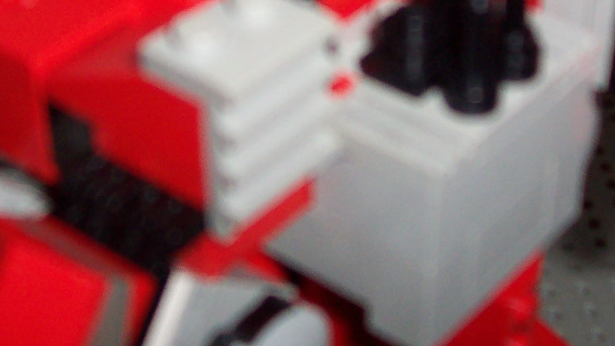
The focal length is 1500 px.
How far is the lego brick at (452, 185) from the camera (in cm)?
18.4
